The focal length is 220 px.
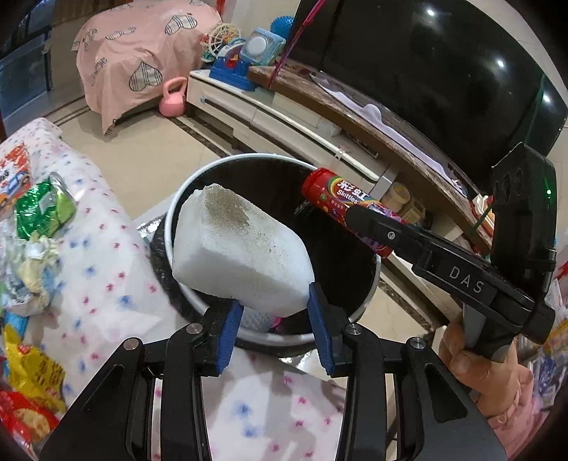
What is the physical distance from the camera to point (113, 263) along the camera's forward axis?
153mm

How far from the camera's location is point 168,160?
927mm

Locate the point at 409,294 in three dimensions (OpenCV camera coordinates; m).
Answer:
(0.622, 0.282, 0.832)

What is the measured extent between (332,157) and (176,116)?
40.68 inches

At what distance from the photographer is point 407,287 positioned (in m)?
0.848

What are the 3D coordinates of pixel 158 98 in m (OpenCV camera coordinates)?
(-0.717, -0.845, 1.045)

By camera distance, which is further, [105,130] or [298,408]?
[105,130]

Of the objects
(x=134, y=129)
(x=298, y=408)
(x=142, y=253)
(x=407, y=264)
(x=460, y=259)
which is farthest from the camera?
(x=134, y=129)

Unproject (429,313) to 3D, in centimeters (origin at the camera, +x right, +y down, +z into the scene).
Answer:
(75.1, 38.5, 80.0)

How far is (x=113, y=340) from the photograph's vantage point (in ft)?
0.397

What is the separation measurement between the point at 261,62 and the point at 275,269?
115.4cm

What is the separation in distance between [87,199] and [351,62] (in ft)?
3.349

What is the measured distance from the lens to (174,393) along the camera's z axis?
0.044m

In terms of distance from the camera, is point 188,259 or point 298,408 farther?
point 298,408

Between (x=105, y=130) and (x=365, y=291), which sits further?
(x=105, y=130)

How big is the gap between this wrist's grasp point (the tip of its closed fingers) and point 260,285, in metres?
0.040

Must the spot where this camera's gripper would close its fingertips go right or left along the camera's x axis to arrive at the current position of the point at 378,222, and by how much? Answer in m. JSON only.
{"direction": "right", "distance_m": 0.067}

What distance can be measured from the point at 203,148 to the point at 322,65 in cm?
72.3

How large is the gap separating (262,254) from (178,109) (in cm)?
140.7

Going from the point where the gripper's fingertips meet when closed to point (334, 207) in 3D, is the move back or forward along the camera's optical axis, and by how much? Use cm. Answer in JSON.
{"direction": "forward", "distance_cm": 3.1}

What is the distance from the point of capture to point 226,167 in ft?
0.741

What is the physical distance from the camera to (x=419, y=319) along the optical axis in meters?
0.774

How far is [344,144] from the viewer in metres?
0.777

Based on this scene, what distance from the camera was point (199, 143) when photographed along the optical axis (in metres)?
1.053

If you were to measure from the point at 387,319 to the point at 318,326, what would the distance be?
2.750 feet

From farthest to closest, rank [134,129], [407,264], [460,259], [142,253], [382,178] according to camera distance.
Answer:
[134,129], [407,264], [382,178], [142,253], [460,259]

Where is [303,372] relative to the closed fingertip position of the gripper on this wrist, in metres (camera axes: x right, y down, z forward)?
(0.026, 0.084, 0.027)
